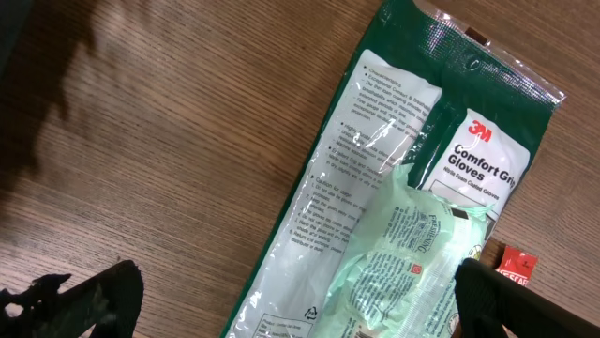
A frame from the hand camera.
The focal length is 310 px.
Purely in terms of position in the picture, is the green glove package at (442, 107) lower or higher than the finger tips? Higher.
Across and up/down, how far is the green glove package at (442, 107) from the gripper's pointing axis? 8.5 cm to the right; 2.6 cm up.
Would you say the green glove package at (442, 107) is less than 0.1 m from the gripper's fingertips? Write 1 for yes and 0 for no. 0
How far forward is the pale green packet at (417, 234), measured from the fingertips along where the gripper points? 5.1 cm.
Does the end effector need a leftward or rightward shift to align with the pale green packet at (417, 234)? Right.
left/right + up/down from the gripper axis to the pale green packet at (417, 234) 5.8 cm to the right; 2.3 cm down.
